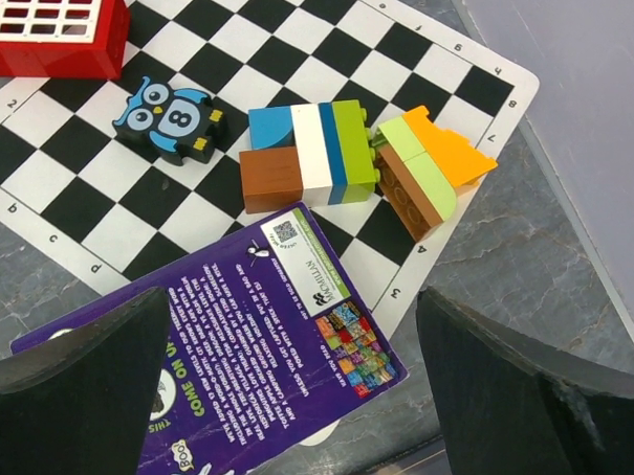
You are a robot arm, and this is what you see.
Input: If you cut out the glossy purple book at pixel [275, 347] and the boxy red block at pixel [49, 34] and pasted them in a row keeping their left-to-right order, which would be leftmost, the glossy purple book at pixel [275, 347] or the boxy red block at pixel [49, 34]?
Output: the boxy red block
Input: Splitting the image down the middle, would the left piece hold less or more of the boxy red block at pixel [49, 34] than the right piece?
Output: more
